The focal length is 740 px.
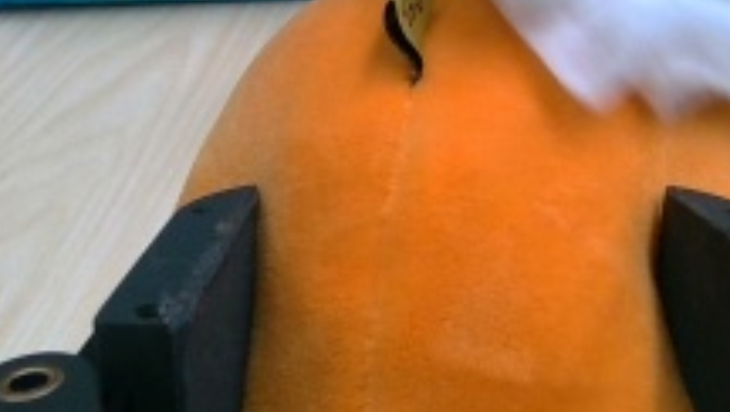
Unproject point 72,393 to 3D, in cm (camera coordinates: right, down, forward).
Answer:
(-2.5, 1.6, 6.4)

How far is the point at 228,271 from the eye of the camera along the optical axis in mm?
82

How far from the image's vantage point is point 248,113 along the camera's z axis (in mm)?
107

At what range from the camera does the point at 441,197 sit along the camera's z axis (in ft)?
0.27

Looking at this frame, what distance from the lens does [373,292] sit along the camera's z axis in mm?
83

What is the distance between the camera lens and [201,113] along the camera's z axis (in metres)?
0.26

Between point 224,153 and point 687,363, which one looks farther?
point 224,153

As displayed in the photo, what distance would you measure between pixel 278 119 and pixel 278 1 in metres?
0.22

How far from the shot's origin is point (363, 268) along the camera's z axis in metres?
0.08

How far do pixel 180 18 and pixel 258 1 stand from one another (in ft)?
0.11

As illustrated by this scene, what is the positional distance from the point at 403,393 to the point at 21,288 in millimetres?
160

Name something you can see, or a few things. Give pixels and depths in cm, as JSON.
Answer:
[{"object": "plush toy", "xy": [457, 227], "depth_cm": 8.2}]

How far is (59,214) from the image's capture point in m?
0.22

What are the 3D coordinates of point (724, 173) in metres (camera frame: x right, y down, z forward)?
(0.048, -0.004, 0.096)

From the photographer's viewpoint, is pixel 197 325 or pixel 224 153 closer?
pixel 197 325

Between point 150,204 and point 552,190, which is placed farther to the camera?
point 150,204

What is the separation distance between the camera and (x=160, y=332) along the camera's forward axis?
6.7 centimetres
